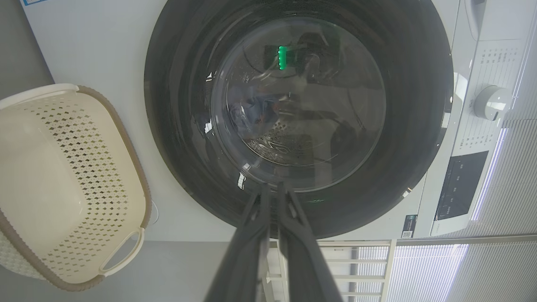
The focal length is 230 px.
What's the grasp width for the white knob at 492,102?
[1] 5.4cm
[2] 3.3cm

[1]

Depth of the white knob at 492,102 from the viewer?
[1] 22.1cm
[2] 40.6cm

[2]

